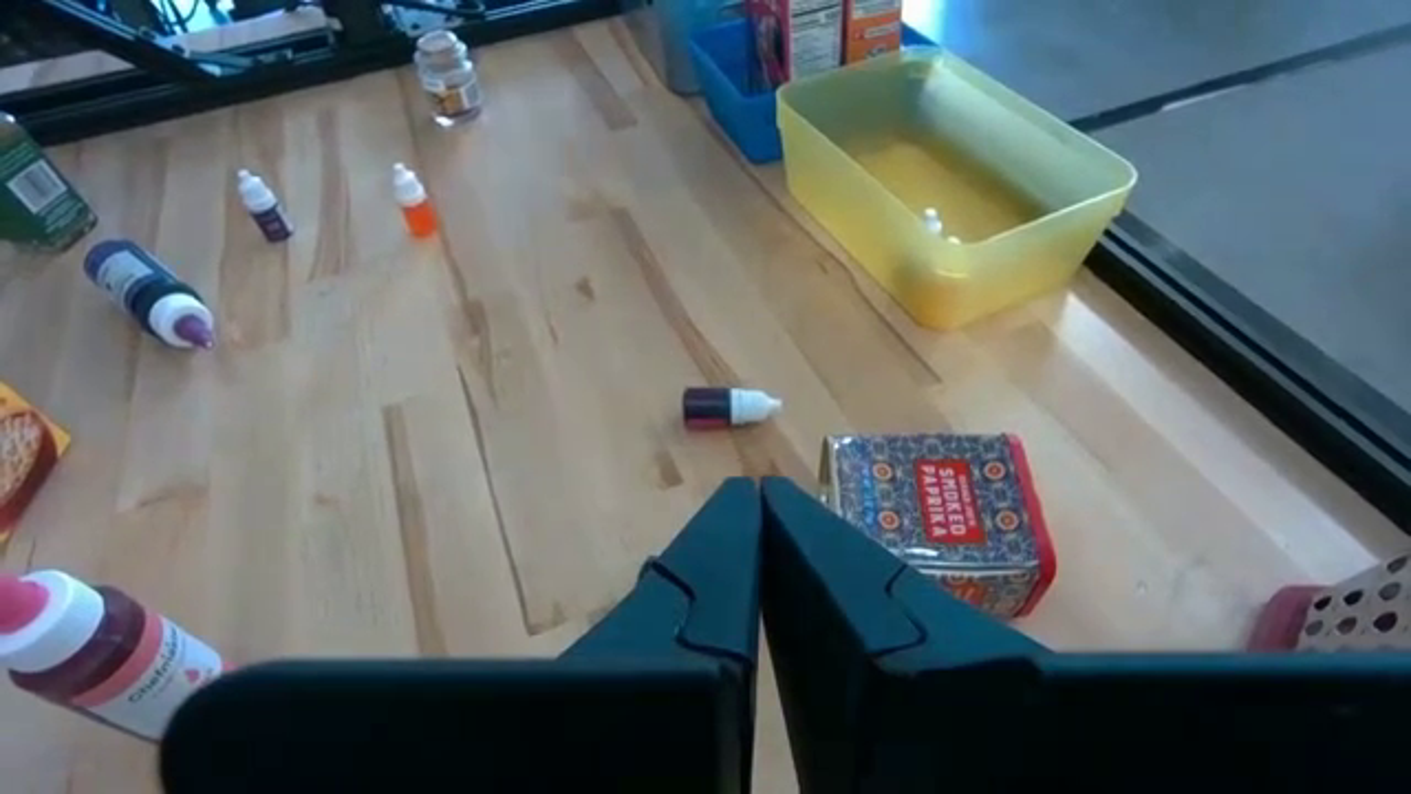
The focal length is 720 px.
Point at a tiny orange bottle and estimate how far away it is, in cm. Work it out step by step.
Pixel: (419, 212)
Endpoints: (399, 165), (427, 234)
Size in pixels = sqrt((427 - 399)^2 + (234 - 165)^2) = 74 px
Real size ≈ 4.6 cm
Distance = focal length * real size / size in pixels = 720 * 4.6 / 74 = 44.8 cm
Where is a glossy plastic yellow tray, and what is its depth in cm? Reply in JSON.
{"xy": [913, 140], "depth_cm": 50.5}
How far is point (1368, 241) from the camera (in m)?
1.554
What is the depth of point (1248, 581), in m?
0.296
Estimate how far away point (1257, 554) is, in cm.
30.4
